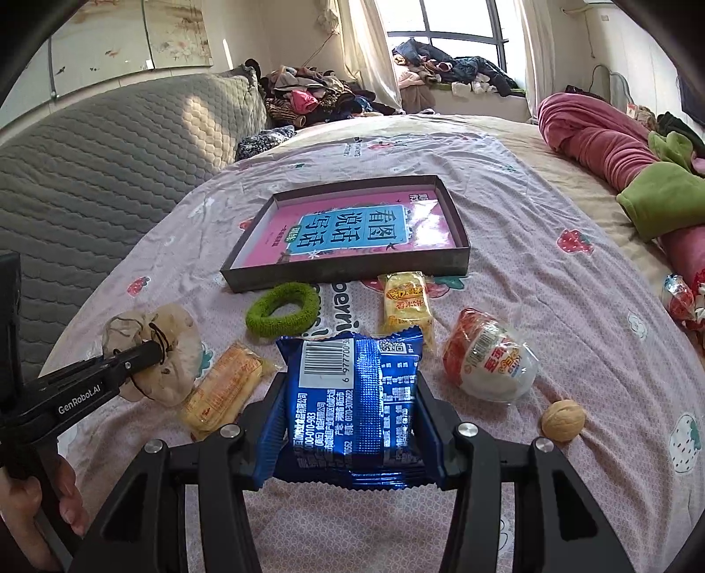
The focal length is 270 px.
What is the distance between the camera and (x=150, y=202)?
63.6cm

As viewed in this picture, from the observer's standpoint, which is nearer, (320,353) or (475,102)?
(320,353)

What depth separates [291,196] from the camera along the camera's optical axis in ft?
1.522

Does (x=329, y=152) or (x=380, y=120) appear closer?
(x=329, y=152)

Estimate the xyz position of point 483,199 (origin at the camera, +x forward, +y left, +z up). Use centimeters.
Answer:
(38.2, -22.0, 17.9)

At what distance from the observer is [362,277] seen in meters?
0.299

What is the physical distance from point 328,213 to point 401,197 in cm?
12.4

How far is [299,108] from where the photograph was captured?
53.29 inches

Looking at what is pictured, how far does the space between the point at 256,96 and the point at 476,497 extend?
191.9cm

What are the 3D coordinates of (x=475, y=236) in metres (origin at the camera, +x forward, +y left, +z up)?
(0.321, -0.165, 0.095)

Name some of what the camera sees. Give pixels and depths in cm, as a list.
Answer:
- pouch (176, 340): 18.8 cm
- sheet (573, 309): 20.2 cm
- blue packet (353, 397): 9.6 cm

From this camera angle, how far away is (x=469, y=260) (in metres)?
0.291

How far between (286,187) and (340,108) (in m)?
1.460

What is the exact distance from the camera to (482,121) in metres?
1.019

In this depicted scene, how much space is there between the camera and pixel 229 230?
459 mm

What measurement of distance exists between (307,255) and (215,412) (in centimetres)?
23.1

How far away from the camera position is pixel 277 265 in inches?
11.76

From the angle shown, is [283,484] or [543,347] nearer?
[283,484]
